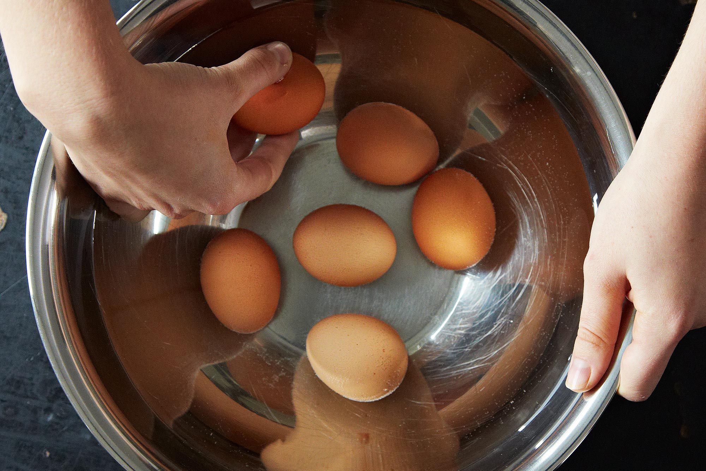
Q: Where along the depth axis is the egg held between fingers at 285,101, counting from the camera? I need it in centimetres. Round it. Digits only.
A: 31
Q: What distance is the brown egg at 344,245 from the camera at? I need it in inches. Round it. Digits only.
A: 13
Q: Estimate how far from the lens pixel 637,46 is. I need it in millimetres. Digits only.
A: 334
